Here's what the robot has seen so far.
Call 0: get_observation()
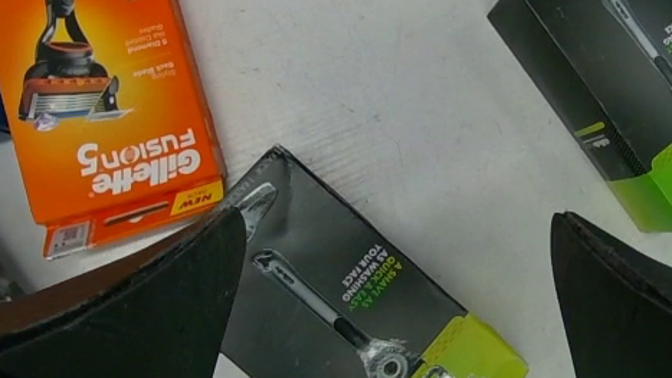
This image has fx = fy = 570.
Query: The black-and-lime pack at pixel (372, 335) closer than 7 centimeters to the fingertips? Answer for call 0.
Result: no
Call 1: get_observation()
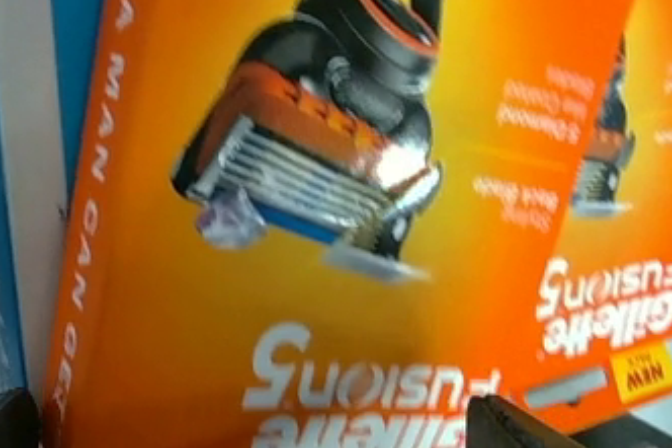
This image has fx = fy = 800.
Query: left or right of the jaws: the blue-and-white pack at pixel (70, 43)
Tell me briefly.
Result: Should be left.
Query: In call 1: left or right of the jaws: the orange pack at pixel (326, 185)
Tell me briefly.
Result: Right, I think.
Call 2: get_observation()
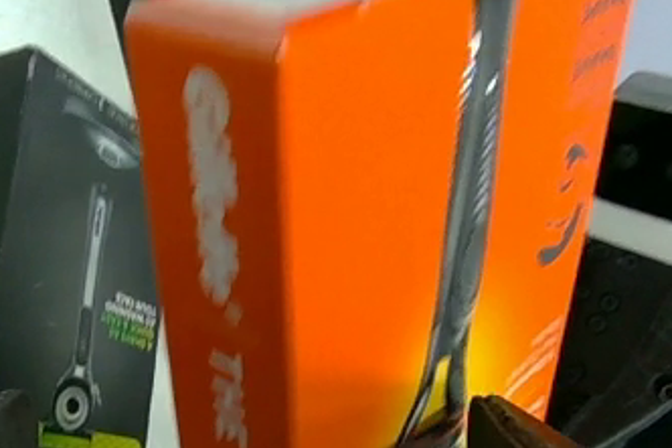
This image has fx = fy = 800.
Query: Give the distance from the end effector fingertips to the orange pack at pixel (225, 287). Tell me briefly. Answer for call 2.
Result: About 5.4 centimeters.
